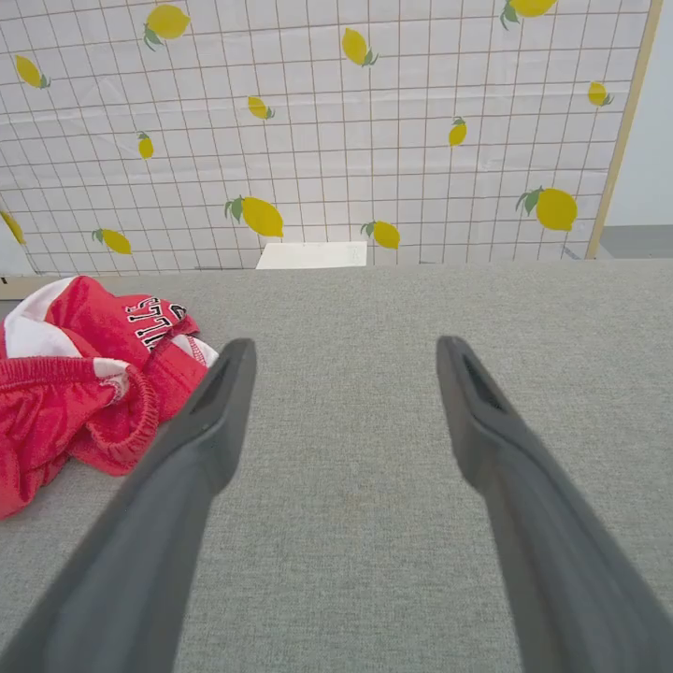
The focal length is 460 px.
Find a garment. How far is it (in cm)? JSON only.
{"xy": [88, 375], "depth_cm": 26.8}
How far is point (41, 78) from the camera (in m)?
0.824
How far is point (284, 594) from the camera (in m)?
0.207
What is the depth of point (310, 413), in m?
0.291
